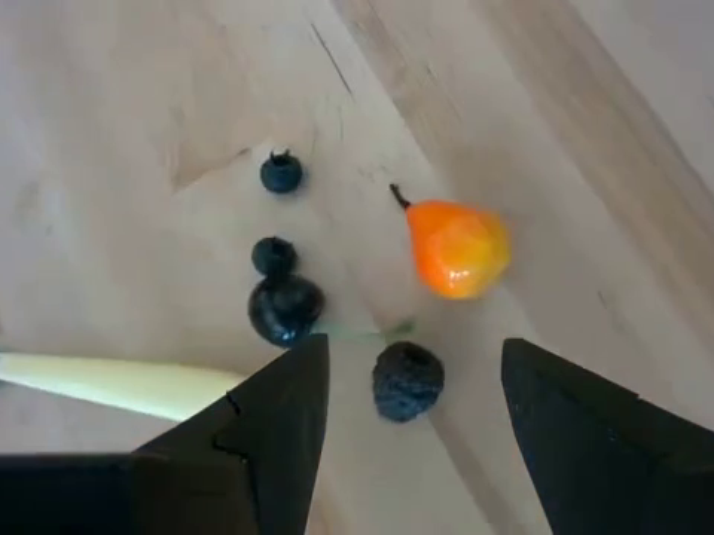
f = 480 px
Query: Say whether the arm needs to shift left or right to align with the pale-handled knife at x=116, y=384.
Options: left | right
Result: left
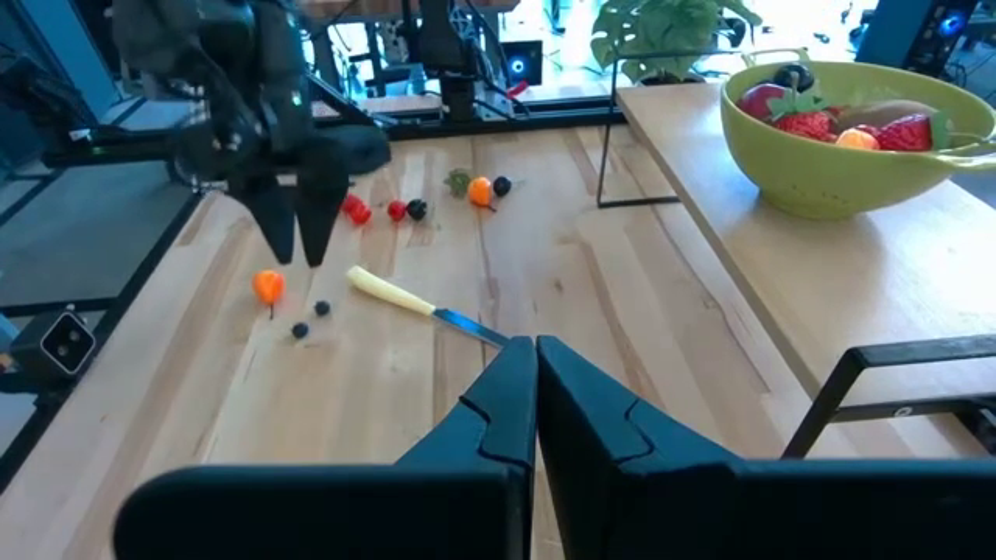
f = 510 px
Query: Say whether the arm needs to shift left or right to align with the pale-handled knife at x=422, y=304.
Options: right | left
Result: left
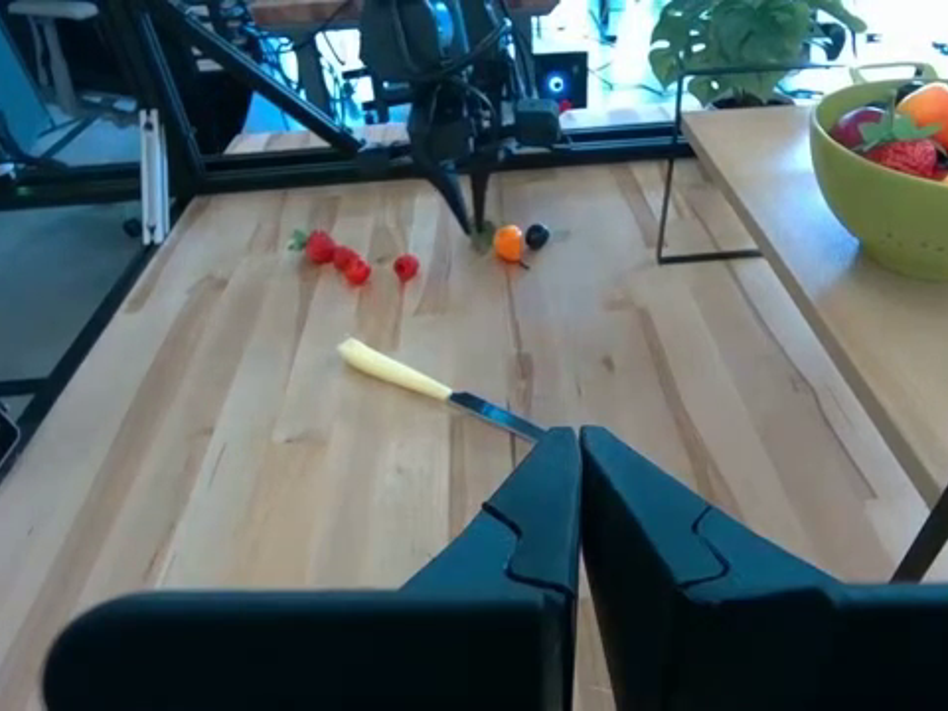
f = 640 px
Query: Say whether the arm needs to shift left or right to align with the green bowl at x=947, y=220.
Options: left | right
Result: right
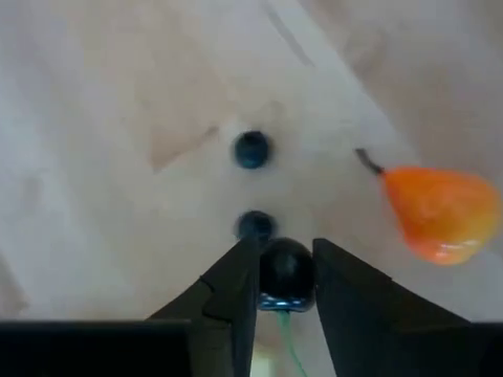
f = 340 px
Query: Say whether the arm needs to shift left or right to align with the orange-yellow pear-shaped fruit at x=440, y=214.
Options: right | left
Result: right
